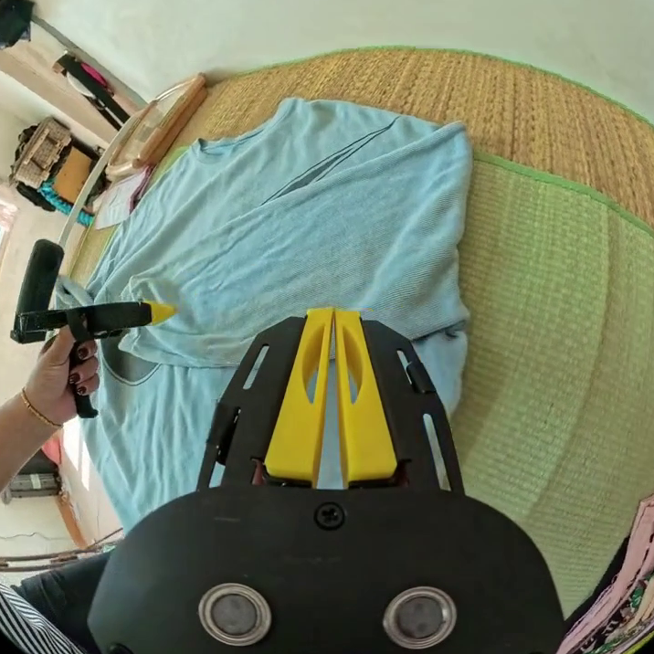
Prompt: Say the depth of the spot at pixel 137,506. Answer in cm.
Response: Looks like 27.3 cm.

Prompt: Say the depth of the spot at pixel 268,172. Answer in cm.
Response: Looks like 30.7 cm.

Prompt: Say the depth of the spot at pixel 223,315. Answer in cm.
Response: Looks like 28.6 cm.

